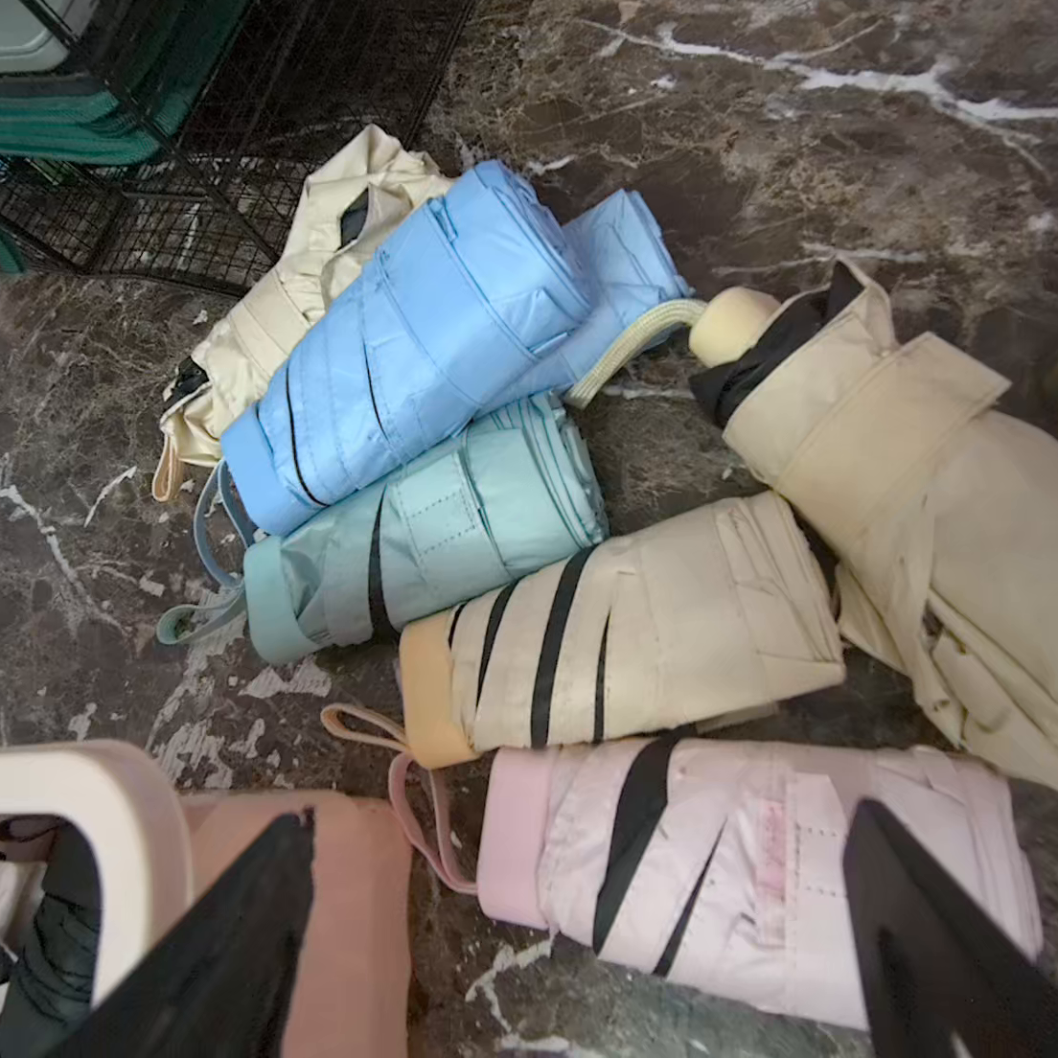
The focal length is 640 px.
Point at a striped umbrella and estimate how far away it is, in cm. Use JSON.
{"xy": [625, 624], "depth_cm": 21.1}
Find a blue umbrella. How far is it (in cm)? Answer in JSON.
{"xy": [428, 346], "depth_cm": 23.4}
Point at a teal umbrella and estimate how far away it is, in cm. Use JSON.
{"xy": [428, 523], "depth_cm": 24.9}
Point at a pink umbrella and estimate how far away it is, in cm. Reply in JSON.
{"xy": [778, 863], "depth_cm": 17.7}
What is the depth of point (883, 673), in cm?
22.1
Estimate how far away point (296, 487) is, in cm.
26.0
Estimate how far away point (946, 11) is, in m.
0.288
